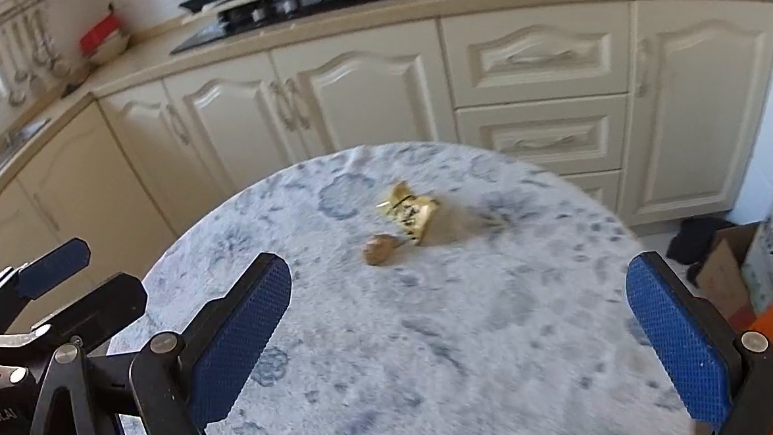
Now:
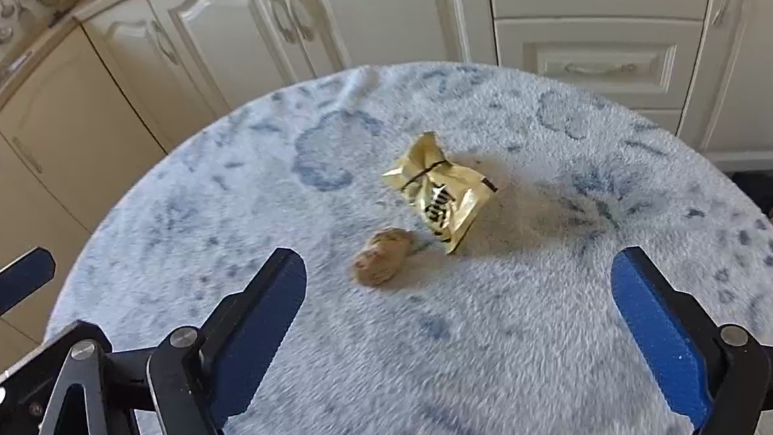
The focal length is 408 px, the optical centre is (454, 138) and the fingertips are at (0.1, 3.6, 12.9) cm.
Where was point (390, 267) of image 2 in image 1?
[383, 252]
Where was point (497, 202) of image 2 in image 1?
[444, 217]
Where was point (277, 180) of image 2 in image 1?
[308, 216]
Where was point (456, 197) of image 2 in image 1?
[419, 210]
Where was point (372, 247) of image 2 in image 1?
[372, 241]
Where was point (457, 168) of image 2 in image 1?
[420, 197]
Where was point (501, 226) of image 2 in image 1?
[446, 229]
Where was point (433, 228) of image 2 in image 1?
[407, 230]
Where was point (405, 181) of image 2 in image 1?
[390, 207]
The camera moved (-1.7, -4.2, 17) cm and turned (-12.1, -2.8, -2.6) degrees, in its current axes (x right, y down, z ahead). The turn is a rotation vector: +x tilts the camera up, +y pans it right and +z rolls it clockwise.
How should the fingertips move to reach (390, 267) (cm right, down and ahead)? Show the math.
Match in image 1: (383, 252)
Lens distortion: small
Corrected for the turn = (383, 252) rotated by (12.1, 2.8, 2.6) degrees = (403, 160)
Parallax in y = 160 − 267 = -107 px
Pixels from centre = 160 − 138 = 22 px
Depth = (focal length × move down − pixels from centre × move ahead) / parallax = (408 × (-4.2) − 22 × 17) / (-107) = (-1713.6 − 374) / (-107) = -2087.6 / (-107) = 19.5 cm
Right of the camera ≈ -3.2 cm
Down from the camera ≈ 6.4 cm
Offset = (right, down, depth) − fingertips = (-3.2, 6.4, 19.5) − (0.1, 3.6, 12.9) = (-3.3, 2.8, 6.6) cm
Is that point where the fingertips would close? no
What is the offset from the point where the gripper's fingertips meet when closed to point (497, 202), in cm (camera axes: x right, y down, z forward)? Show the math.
Match in image 1: (444, 217)
Lens distortion: small
Corrected for the turn = (444, 217) rotated by (12.1, 2.8, 2.6) degrees = (462, 130)
Parallax in y = 130 − 202 = -72 px
Pixels from centre = 130 − 138 = -8 px
Depth = (focal length × move down − pixels from centre × move ahead) / parallax = (408 × (-4.2) − (-8) × 17) / (-72) = (-1713.6 − (-136)) / (-72) = -1577.6 / (-72) = 21.9 cm
Right of the camera = (x − centre x) × depth / focal length = (497 − 454) × 21.9 / 408 = 2.3 cm
Down from the camera = (y − centre y) × depth / focal length = (202 − 138) × 21.9 / 408 = 3.4 cm
Offset = (right, down, depth) − fingertips = (2.3, 3.4, 21.9) − (0.1, 3.6, 12.9) = (2.2, -0.2, 9.0) cm
Is that point where the fingertips would close? no
